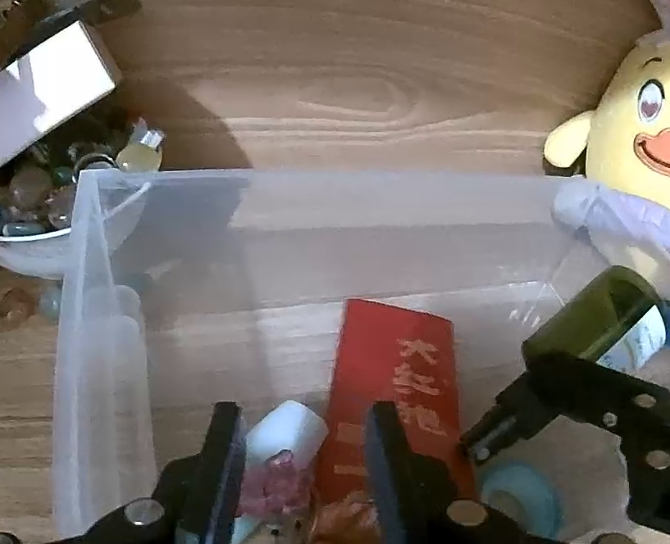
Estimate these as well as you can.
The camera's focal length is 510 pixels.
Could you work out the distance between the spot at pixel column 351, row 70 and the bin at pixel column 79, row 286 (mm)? 215 mm
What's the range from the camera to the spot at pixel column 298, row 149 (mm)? 308 mm
